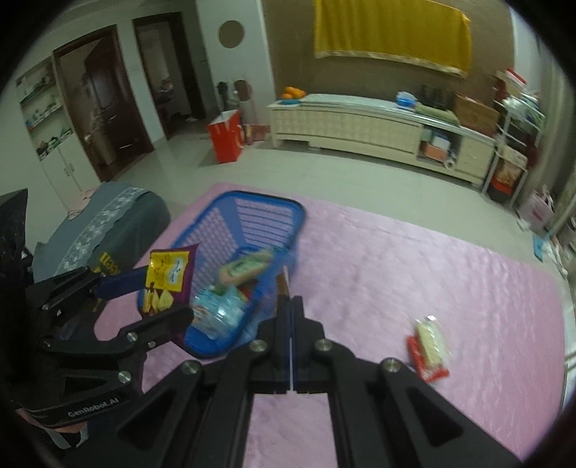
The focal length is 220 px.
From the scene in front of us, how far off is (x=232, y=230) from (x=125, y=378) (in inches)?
14.98

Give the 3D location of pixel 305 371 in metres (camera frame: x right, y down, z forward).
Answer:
(0.006, 0.047, 0.072)

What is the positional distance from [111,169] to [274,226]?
342.7 cm

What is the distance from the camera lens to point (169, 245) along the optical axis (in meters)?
0.50

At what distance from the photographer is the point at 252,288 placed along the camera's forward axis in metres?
0.38

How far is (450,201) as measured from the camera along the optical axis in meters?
1.11

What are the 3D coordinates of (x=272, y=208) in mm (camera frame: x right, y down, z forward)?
(-27, -61, 372)

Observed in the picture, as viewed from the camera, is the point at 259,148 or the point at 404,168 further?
the point at 259,148

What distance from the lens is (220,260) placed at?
42.7 centimetres

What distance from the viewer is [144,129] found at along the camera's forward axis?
2078 millimetres

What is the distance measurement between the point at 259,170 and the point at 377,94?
1.13m

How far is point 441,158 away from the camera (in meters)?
1.18

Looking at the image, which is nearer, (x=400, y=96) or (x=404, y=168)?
(x=400, y=96)

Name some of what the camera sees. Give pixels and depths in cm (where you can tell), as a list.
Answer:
- red packet [428,346]: 26.2 cm
- cracker bag [167,277]: 14.4 cm
- pink quilted cloth [414,274]: 37.5 cm
- pouch [284,284]

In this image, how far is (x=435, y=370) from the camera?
0.755 feet

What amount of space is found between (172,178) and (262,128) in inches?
38.44

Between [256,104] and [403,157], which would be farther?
[256,104]

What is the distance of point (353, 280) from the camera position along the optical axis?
0.39m
